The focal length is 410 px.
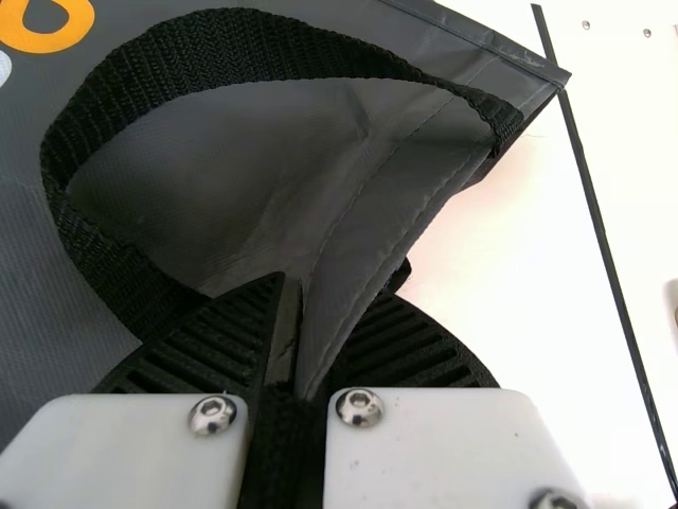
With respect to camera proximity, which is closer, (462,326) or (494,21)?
(462,326)

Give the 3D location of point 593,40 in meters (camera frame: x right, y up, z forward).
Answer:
(0.338, 0.274, 0.542)

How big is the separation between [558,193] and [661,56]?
1.130ft

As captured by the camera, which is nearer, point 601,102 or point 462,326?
point 462,326

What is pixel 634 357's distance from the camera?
1.480ft

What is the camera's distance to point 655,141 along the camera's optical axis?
550 mm

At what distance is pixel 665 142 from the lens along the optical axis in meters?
0.560

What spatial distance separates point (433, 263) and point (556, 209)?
0.591ft

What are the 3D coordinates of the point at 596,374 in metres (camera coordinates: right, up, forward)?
(0.269, -0.132, 0.426)

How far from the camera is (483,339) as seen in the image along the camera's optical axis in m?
0.383

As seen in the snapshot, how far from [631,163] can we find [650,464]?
1.146 ft

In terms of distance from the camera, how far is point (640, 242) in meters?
0.496

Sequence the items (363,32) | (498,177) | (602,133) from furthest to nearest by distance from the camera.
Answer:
(602,133) → (498,177) → (363,32)

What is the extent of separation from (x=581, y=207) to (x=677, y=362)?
211 mm

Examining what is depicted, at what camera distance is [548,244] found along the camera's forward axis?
1.435ft

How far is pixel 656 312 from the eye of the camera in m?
0.479

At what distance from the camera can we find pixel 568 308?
431 millimetres

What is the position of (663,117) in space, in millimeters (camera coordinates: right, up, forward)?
(453, 182, 570)

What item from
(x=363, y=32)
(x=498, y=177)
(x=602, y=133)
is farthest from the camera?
(x=602, y=133)

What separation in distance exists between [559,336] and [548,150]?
0.208m

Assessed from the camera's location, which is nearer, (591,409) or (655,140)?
(591,409)

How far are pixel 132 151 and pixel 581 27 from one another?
57.5cm

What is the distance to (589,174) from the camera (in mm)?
486
